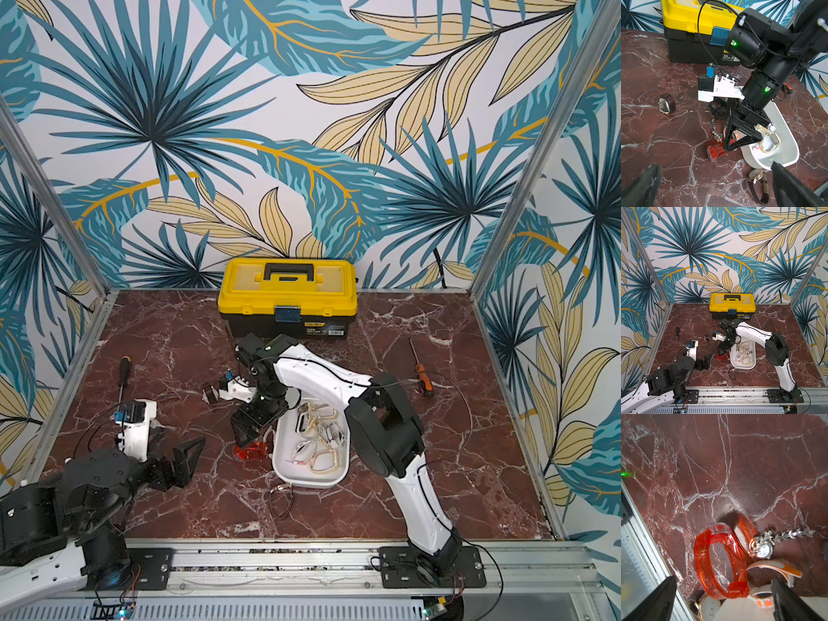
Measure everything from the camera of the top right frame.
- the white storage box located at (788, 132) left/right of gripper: right
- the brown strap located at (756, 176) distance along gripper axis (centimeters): 12
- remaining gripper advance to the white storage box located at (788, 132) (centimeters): 22
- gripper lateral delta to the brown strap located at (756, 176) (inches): right: 4
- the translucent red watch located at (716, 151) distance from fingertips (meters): 0.19
